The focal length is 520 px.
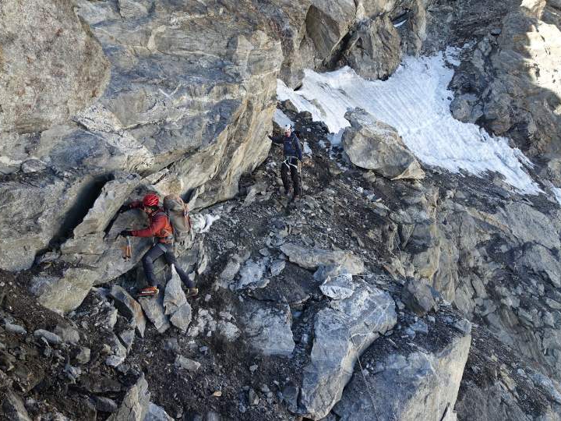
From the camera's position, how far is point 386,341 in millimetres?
10069

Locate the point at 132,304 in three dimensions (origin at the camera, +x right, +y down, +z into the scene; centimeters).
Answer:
(-250, 159, 886)

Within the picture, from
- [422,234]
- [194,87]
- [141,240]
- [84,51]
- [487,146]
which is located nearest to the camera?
[84,51]

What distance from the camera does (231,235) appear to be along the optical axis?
36.9 feet

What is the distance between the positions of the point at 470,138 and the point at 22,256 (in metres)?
22.4

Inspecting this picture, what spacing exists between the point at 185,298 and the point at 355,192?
7.50 m

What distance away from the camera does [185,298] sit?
953cm

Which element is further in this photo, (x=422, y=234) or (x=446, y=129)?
(x=446, y=129)

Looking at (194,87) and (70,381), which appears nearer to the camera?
(70,381)

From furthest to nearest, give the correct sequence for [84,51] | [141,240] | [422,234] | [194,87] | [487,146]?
1. [487,146]
2. [422,234]
3. [194,87]
4. [141,240]
5. [84,51]

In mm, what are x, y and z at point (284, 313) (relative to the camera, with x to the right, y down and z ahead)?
(68, 1973, 9938)

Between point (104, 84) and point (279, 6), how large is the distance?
15021 millimetres

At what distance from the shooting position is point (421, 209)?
1629 cm

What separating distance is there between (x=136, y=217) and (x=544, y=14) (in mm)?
30293

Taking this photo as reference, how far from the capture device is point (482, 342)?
44.5 feet

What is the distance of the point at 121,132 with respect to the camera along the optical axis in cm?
974

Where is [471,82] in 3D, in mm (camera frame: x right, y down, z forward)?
(10253, -6897, 27818)

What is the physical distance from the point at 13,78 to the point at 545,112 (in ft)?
87.1

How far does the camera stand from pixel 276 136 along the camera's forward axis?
1457 cm

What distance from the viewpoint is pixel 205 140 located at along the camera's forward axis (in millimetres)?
11208

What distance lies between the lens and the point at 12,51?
5784 mm

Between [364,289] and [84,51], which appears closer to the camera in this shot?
[84,51]

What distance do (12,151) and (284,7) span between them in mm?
15570
